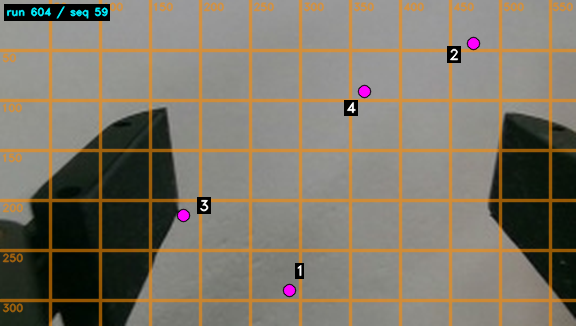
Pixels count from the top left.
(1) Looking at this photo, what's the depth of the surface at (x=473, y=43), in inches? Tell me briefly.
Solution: I'd estimate 7.5 inches.
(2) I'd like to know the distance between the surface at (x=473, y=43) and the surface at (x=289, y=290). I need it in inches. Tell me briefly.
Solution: 4.9 inches
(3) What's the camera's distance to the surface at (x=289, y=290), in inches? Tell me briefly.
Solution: It's about 5.7 inches away.
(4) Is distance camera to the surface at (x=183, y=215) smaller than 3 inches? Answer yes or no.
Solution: No.
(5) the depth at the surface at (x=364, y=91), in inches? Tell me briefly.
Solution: Close to 7.1 inches.
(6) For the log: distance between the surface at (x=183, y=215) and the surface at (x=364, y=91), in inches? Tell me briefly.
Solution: Looks like 3.2 inches.
